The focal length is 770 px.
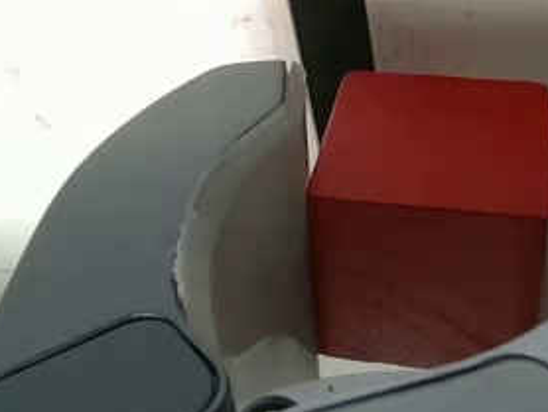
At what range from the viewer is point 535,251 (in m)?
0.114

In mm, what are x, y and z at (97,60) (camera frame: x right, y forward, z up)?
(-46, 198, 38)

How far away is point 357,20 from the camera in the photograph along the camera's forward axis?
17.7cm

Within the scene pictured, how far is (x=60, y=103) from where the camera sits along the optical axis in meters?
0.211

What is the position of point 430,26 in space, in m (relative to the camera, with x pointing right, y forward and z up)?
(0.036, 0.175, 0.042)

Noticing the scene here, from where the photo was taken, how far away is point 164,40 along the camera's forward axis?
191 mm

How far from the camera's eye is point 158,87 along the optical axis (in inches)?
7.90

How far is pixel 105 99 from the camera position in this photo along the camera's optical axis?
0.679 feet

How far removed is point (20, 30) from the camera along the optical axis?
19.6 centimetres

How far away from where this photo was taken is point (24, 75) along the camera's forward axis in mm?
206

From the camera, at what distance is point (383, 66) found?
18.4 cm
